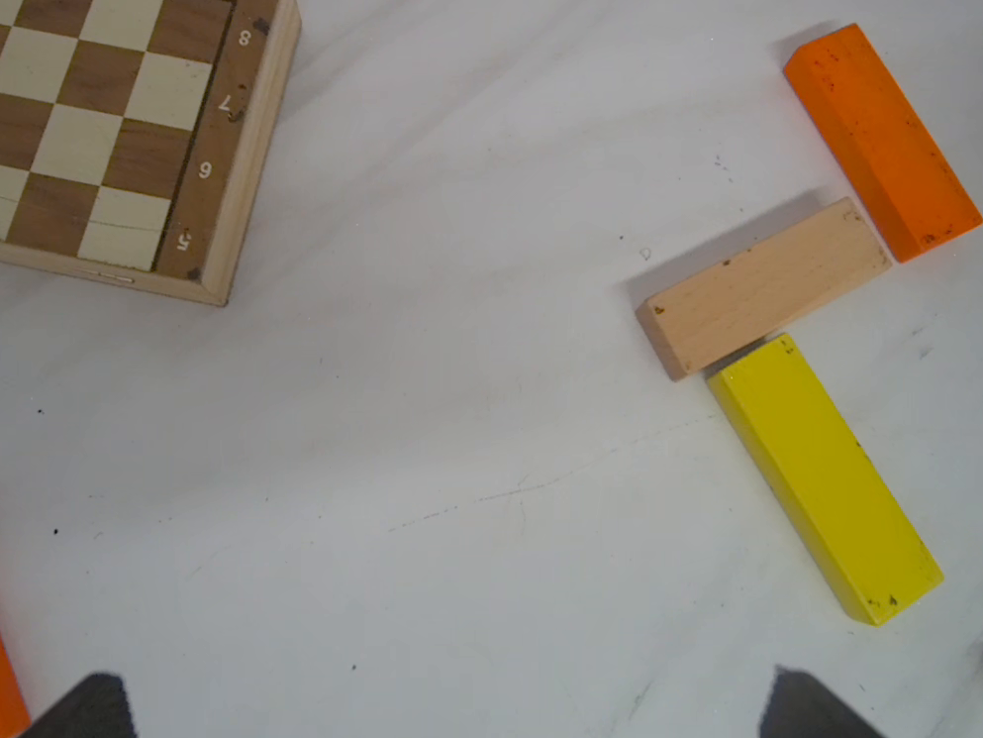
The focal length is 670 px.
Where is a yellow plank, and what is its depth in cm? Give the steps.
Position in the image: (878, 565)
Endpoints: (785, 507), (866, 455)
Apparent span = sqrt((866 - 785)^2 + (507 - 455)^2) = 96 px
Real span: about 3.2 cm
Depth = focal length * real span / apparent span = 670 * 3.2 / 96 = 22.3 cm
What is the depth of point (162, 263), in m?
0.223
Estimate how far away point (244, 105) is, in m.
0.238
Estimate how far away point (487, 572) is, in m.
0.229
